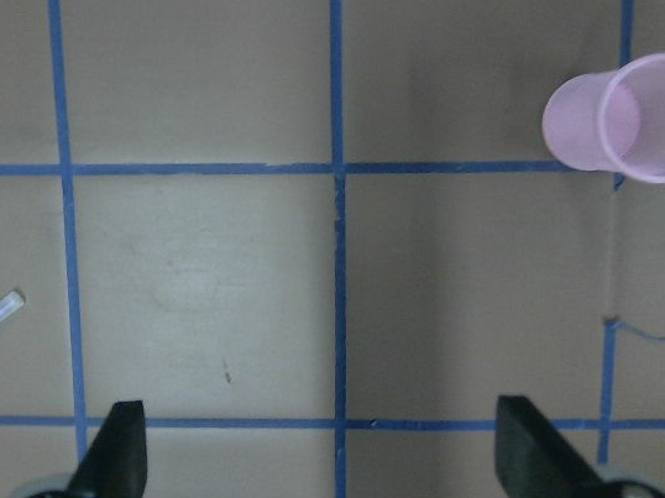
Operator: Right or left: which way to slide the gripper toward the purple pen @ (x=12, y=302)?
Robot: Relative to the gripper, the purple pen @ (x=12, y=302) is on the left.
Operator: Should you shift left or right to be lined up with the cup @ (x=584, y=134)?
Robot: Relative to the gripper, the cup @ (x=584, y=134) is on the right.
Operator: Along the gripper's pointing direction, would the cup @ (x=584, y=134) lie beyond a 20cm advance? (yes/no)
Robot: yes
Operator: To get the cup @ (x=584, y=134) straight ahead of the gripper, up or down in its camera view?
Robot: Pointing the TCP at the cup @ (x=584, y=134) means moving it in the image up.
